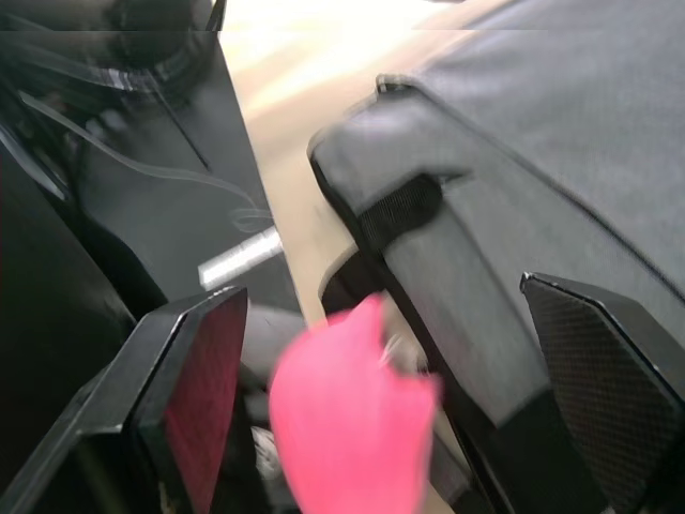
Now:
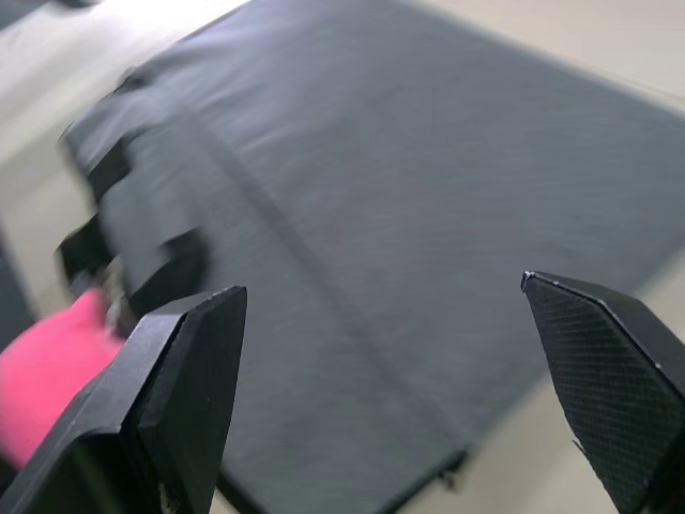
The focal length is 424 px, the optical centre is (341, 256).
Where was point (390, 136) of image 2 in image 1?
out of view
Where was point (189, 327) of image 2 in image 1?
on the gripper
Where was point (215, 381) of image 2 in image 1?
on the gripper
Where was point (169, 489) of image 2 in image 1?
on the gripper
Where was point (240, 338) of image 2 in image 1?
on the gripper
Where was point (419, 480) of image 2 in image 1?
out of view
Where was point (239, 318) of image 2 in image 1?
on the gripper
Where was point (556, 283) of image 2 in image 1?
on the gripper
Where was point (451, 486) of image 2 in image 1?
out of view
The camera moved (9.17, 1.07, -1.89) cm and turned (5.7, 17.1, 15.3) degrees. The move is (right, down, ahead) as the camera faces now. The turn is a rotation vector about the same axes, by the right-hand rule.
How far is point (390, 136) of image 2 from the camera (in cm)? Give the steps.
In image 1: out of view, so can't triangulate
Estimated depth ≈ 26.8 cm
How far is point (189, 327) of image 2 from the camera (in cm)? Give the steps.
In image 1: it moves with the camera, so can't triangulate
Estimated depth ≈ 7.0 cm
